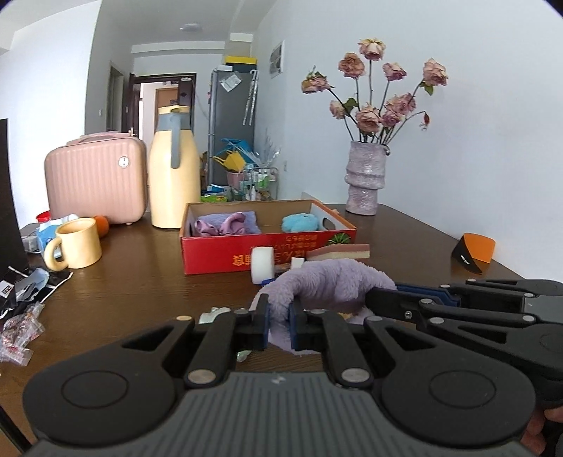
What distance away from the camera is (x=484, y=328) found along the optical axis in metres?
0.08

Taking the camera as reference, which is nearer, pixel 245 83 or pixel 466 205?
pixel 466 205

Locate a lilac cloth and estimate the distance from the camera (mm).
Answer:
[225,224], 531 mm

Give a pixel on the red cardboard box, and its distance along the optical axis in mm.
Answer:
[218,258], 444 mm

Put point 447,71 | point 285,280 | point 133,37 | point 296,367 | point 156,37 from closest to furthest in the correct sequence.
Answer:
point 285,280, point 296,367, point 447,71, point 133,37, point 156,37

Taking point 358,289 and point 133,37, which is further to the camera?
point 133,37

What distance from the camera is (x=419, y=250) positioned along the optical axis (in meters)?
0.60

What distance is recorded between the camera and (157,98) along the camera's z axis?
4145 millimetres

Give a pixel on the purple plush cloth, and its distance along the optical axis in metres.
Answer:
(331, 281), 0.150 metres

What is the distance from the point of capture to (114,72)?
2.72m

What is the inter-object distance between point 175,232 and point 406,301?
1.922ft

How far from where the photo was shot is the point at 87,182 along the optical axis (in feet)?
1.79

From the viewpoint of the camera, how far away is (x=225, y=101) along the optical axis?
9.473 ft

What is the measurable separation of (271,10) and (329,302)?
130.39 inches

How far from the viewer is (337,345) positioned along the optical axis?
0.239 feet

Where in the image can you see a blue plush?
(299,222)

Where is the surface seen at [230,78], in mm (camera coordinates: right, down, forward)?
(-603, -1914, 2767)

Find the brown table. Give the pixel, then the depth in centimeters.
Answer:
(141, 281), 40.9 centimeters

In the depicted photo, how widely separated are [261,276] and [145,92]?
5.20 meters

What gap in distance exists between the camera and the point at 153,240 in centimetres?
56.6

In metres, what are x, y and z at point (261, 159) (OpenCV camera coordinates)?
(-0.205, -0.832, 2.831)

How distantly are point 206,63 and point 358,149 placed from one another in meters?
4.51
